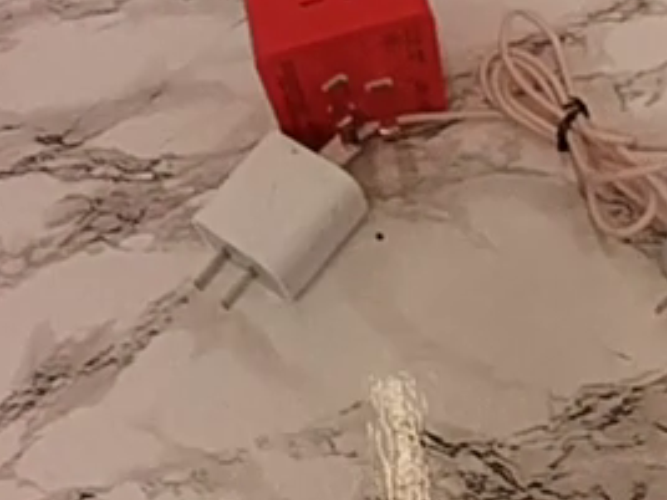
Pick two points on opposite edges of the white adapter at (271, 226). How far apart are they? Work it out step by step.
True size ≈ 4.2 cm
Opposite edges: (223, 186), (320, 267)
Size in the image = √((320 - 223)² + (267 - 186)²) = 126 px
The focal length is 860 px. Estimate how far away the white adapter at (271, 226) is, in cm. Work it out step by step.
Depth = focal length · true size / size in the image = 860 · 4.2 / 126 = 28.7 cm
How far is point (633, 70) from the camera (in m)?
0.32
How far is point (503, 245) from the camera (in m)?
0.29
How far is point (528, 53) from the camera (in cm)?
31.0
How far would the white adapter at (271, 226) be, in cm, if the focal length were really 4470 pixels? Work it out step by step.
Depth = focal length · true size / size in the image = 4470 · 4.2 / 126 = 149.0 cm
